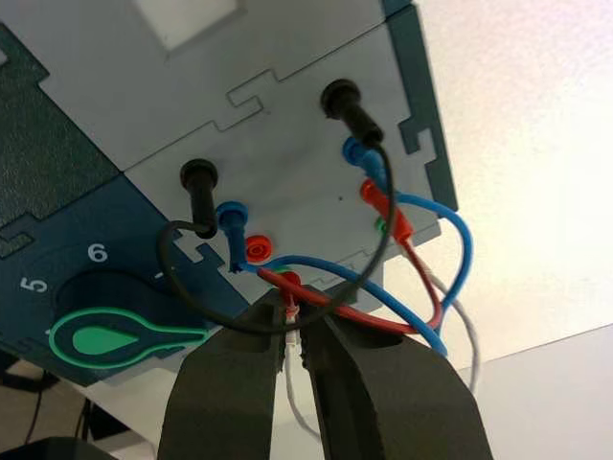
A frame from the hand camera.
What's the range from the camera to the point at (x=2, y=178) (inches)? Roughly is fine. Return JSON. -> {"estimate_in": 5}
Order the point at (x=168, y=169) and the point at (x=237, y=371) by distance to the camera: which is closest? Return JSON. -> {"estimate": "point at (x=237, y=371)"}
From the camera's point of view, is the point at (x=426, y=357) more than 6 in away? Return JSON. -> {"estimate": false}
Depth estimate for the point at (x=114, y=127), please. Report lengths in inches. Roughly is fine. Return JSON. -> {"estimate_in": 5}
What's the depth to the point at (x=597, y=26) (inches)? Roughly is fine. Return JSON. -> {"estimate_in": 10}
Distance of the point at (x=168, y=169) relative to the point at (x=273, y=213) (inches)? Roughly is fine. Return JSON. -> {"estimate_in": 2}
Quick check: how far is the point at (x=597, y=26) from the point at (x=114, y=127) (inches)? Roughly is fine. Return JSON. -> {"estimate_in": 11}
